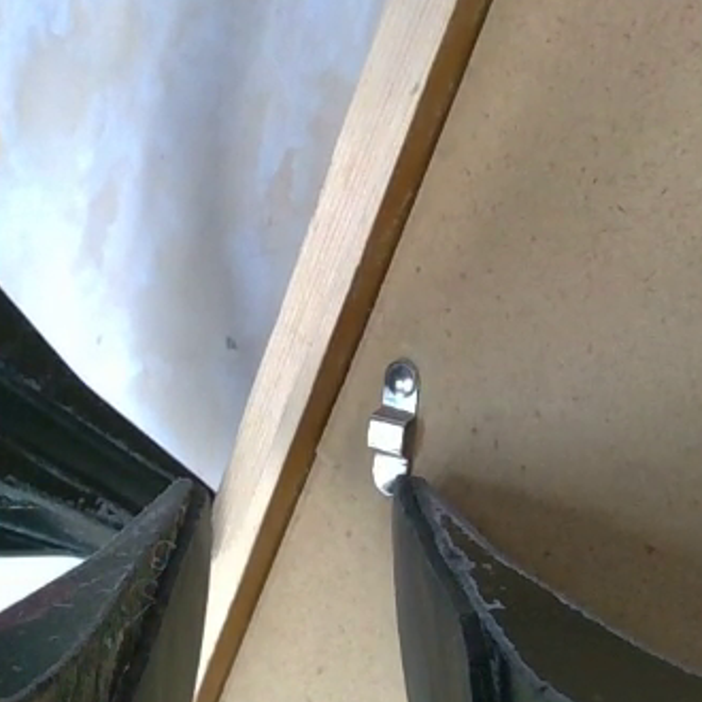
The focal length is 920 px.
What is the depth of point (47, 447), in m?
0.170
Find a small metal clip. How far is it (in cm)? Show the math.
Position in the image: (390, 422)
Opposite edges: (384, 494), (399, 361)
Size in pixels = √((399 - 384)² + (494 - 361)²) = 134 px
Real size ≈ 2.3 cm
Distance from the camera = focal length × real size / size in pixels = 920 × 2.3 / 134 = 15.8 cm
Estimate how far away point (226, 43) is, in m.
0.213
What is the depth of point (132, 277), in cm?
24.7
